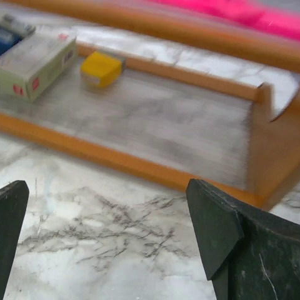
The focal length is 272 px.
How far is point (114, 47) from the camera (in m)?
0.44
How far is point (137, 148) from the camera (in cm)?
30.1
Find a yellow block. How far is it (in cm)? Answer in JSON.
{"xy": [102, 67], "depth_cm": 33.9}
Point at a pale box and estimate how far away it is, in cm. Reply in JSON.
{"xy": [34, 62], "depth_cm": 31.1}
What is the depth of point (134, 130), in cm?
31.9
